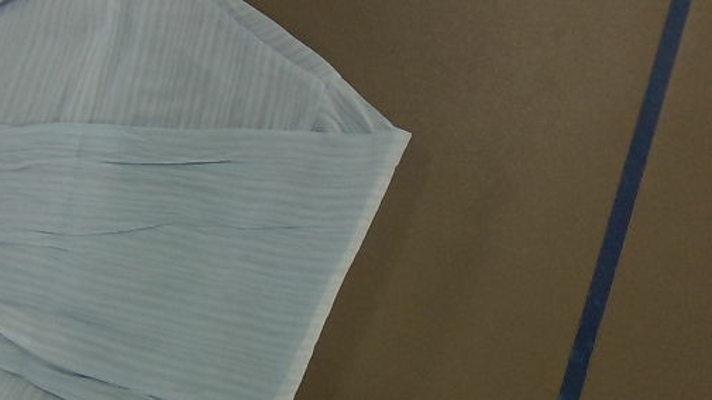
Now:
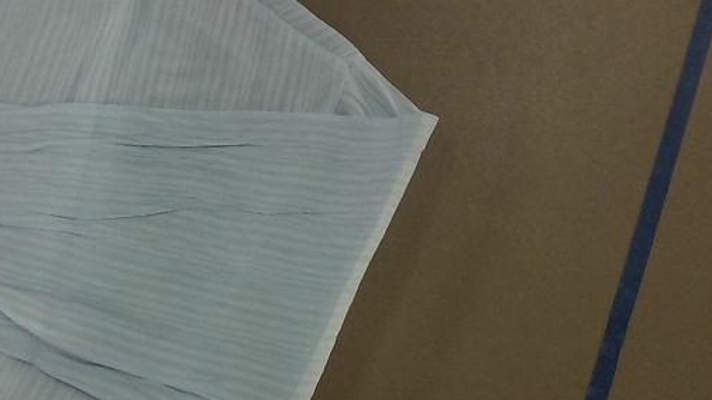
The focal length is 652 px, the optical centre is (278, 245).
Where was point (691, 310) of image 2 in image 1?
[659, 318]
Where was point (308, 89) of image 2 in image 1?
[286, 107]
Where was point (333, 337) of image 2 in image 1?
[311, 347]
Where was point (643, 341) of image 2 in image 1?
[612, 349]
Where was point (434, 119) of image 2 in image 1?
[407, 135]
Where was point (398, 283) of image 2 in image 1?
[374, 295]
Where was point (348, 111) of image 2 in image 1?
[325, 128]
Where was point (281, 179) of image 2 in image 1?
[260, 195]
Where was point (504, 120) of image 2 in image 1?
[475, 135]
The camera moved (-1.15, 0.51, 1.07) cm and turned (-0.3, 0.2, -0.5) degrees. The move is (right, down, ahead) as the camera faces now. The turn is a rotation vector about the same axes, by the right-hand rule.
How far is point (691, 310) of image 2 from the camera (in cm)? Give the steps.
Match in image 1: (659, 318)
Lens distortion: small
Corrected for the turn = (659, 318) rotated by (0.3, -0.2, 0.5) degrees = (655, 318)
Disparity in x = 655 - 691 = -36 px
Pixels from centre = 655 - 278 = 377 px
Depth = (focal length * move right - pixels from centre * move ahead) / disparity = (652 * (-1.15) - 377 * 1.07) / (-36) = (-749.8 - 403.39) / (-36) = -1153.19 / (-36) = 32.0 cm
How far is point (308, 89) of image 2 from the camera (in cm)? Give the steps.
Match in image 1: (286, 107)
Lens distortion: small
Corrected for the turn = (286, 107) rotated by (0.3, -0.2, 0.5) degrees = (285, 104)
Disparity in x = 285 - 308 = -23 px
Pixels from centre = 285 - 278 = 7 px
Depth = (focal length * move right - pixels from centre * move ahead) / disparity = (652 * (-1.15) - 7 * 1.07) / (-23) = (-749.8 - 7.49) / (-23) = -757.29 / (-23) = 32.9 cm
